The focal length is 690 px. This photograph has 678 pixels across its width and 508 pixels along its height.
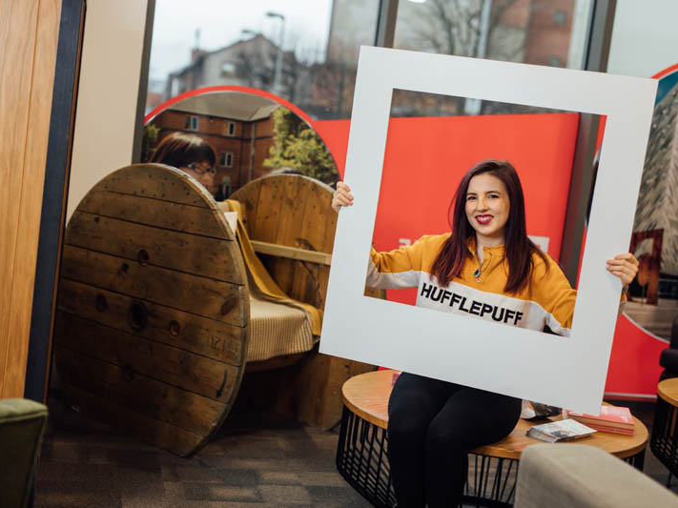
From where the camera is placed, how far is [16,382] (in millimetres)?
1778

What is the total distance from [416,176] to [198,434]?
125 cm

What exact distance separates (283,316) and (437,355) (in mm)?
1171

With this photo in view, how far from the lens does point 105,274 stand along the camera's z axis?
2.89 m

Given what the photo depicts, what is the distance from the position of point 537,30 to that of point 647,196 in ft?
3.85

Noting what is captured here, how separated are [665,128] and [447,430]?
3.02m

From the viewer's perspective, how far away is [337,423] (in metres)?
3.17

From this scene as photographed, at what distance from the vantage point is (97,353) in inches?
116

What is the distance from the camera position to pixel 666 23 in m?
4.00

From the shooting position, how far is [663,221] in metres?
4.10

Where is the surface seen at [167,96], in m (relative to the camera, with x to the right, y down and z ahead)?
(-0.86, -0.79, 3.51)

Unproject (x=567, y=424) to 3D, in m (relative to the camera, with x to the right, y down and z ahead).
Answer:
(0.73, 0.54, 2.20)

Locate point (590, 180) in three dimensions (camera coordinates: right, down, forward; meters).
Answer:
(1.43, -0.42, 3.92)

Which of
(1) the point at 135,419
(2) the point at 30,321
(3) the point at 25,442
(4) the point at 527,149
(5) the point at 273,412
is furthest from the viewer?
(5) the point at 273,412

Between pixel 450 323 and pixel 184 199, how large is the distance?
4.12 ft

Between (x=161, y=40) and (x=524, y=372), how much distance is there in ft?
8.39

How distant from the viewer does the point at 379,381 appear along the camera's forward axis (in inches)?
96.3

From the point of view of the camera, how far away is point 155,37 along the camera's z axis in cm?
345

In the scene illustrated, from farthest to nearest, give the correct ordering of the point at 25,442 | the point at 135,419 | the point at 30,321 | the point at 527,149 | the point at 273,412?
1. the point at 273,412
2. the point at 135,419
3. the point at 527,149
4. the point at 30,321
5. the point at 25,442

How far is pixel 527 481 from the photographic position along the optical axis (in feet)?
3.38

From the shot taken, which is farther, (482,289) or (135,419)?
(135,419)
